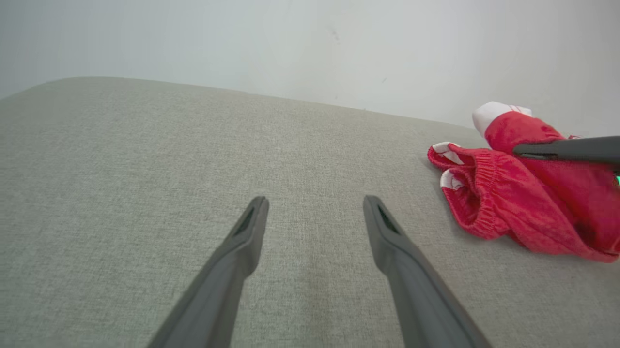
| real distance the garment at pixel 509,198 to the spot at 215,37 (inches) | 24 |
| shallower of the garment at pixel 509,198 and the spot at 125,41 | garment at pixel 509,198 |
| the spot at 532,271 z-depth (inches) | 7 |
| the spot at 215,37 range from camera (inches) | 21 |
